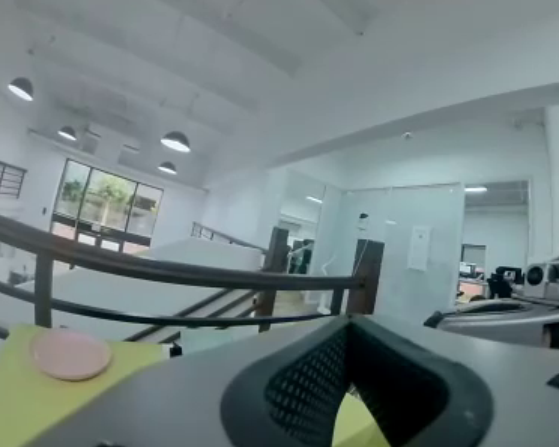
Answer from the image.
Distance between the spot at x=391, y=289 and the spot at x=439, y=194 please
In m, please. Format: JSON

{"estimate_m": 1.71}

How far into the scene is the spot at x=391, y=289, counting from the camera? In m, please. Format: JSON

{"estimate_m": 3.26}

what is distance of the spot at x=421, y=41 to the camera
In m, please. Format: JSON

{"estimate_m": 1.23}

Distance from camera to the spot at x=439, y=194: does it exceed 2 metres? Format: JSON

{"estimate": true}

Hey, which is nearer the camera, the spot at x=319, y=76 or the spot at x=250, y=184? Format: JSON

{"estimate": "spot at x=319, y=76"}

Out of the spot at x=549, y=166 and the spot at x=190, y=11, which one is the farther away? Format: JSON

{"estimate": "spot at x=190, y=11"}

